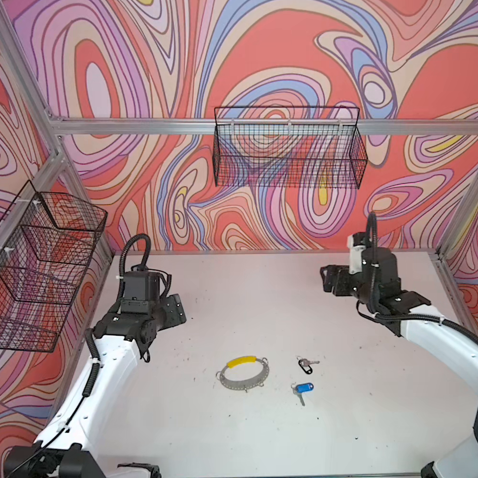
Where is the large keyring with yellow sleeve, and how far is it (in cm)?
(246, 385), 91.7 cm
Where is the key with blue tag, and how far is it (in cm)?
(307, 387), 91.7 cm
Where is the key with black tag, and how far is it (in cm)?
(304, 363), 96.2 cm
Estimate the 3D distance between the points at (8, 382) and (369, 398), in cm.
85.8
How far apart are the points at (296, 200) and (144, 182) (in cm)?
47.3
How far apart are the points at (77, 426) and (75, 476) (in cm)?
5.9
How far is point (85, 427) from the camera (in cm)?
42.8
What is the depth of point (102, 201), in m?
1.110
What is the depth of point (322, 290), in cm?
82.7
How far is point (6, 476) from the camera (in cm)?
39.1
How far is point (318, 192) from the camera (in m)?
1.121
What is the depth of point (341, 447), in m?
0.822
